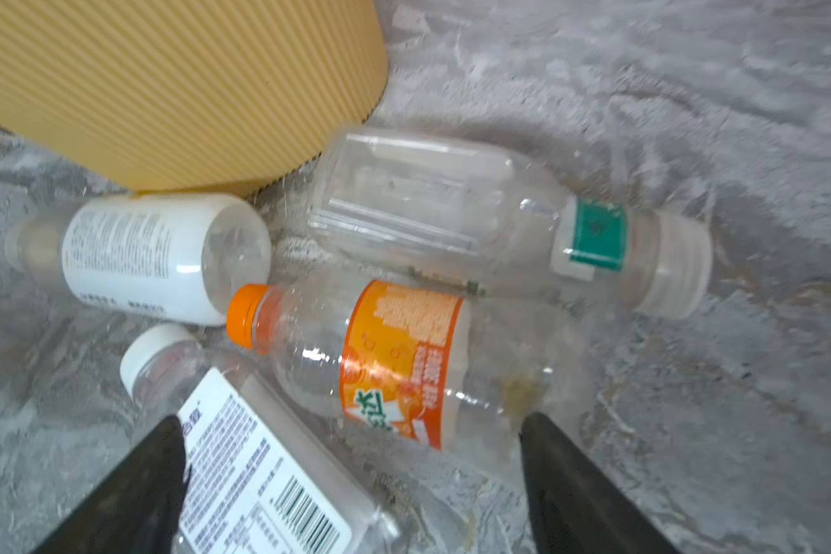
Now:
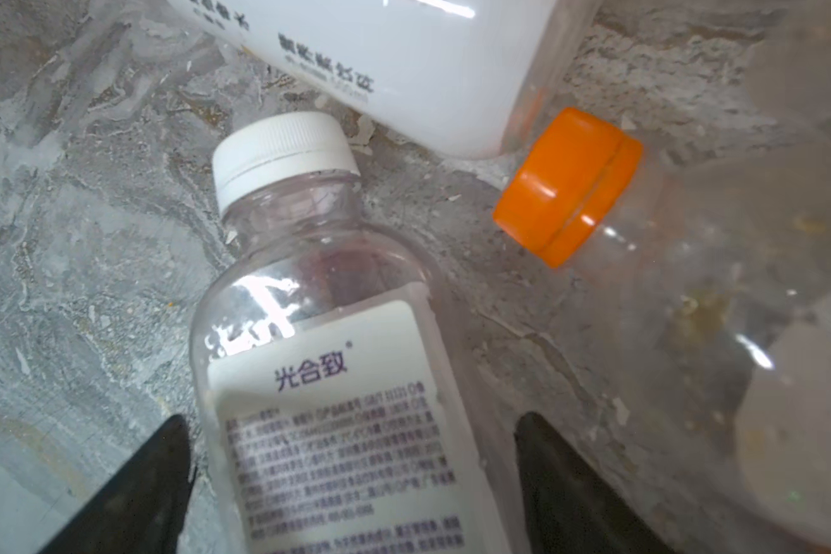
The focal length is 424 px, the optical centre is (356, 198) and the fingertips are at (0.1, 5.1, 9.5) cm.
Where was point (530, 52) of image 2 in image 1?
[203, 279]
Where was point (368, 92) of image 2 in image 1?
[164, 311]
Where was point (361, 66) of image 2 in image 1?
[156, 303]
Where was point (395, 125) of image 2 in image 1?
[182, 322]
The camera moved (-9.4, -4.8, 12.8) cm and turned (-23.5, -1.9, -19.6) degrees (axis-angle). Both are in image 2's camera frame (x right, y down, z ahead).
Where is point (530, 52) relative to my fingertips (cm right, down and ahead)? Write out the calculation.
In image 1: (203, 279)
Lens distortion: small
Corrected for the turn = (203, 279) rotated by (23.5, 1.9, 19.6) degrees = (226, 50)
Disparity in x = 226 - 530 = -304 px
Pixels from centre = 226 - 356 = -130 px
Depth = (focal length × move right - pixels from centre × move ahead) / disparity = (424 × (-9.4) - (-130) × 12.8) / (-304) = (-3985.6 - (-1664)) / (-304) = -2321.6 / (-304) = 7.6 cm
Right of the camera = (x - centre x) × depth / focal length = (530 - 356) × 7.6 / 424 = 3.1 cm
Down from the camera = (y - centre y) × depth / focal length = (52 - 198) × 7.6 / 424 = -2.6 cm
Offset = (right, down, depth) - fingertips = (3.1, -2.6, 7.6) - (0.1, 5.1, 9.5) = (3.0, -7.7, -1.9) cm
Between the fingers? no
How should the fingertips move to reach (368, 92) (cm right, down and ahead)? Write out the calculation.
In image 1: (164, 311)
Lens distortion: small
Corrected for the turn = (164, 311) rotated by (23.5, 1.9, 19.6) degrees = (183, 69)
Disparity in x = 183 - 368 = -185 px
Pixels from centre = 183 - 356 = -173 px
Depth = (focal length × move right - pixels from centre × move ahead) / disparity = (424 × (-9.4) - (-173) × 12.8) / (-185) = (-3985.6 - (-2214.4)) / (-185) = -1771.2 / (-185) = 9.6 cm
Right of the camera ≈ 0.3 cm
Down from the camera ≈ -2.2 cm
Offset = (right, down, depth) - fingertips = (0.3, -2.2, 9.6) - (0.1, 5.1, 9.5) = (0.2, -7.3, 0.1) cm
Between the fingers? no
